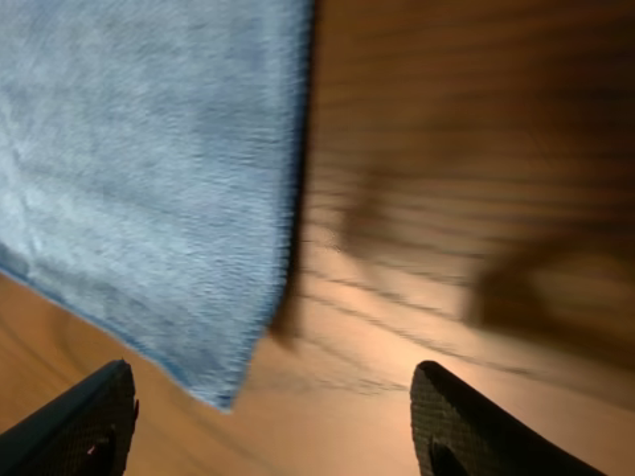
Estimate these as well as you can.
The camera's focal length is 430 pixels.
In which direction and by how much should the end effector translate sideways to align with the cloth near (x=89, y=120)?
left 6.9 cm
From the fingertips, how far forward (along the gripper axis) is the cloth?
9.4 cm
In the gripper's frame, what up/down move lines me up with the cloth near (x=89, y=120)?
up 4.3 cm
